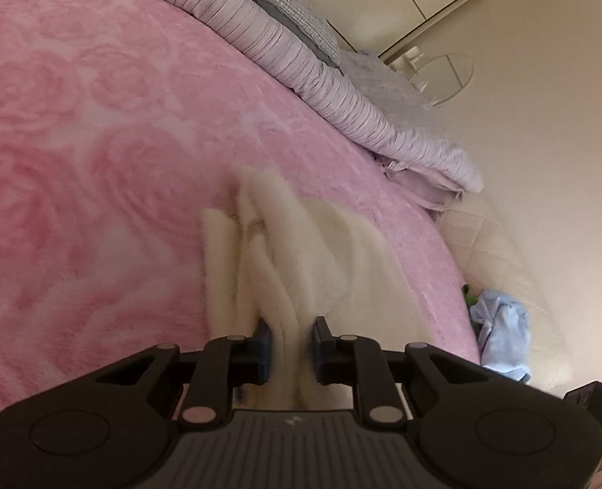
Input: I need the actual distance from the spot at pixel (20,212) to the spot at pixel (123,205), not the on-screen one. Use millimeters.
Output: 71
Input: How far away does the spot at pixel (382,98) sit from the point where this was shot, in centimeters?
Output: 102.1
